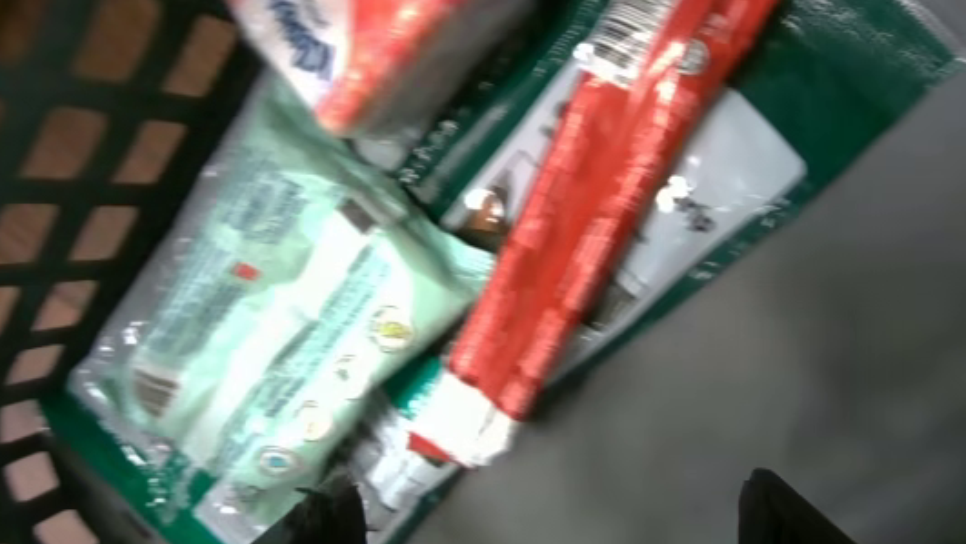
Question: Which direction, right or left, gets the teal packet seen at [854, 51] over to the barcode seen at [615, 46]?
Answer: left

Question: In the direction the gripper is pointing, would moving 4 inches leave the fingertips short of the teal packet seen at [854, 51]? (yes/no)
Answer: no

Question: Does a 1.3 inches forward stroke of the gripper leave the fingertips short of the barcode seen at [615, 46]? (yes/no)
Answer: yes

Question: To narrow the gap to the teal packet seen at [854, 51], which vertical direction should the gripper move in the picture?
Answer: up

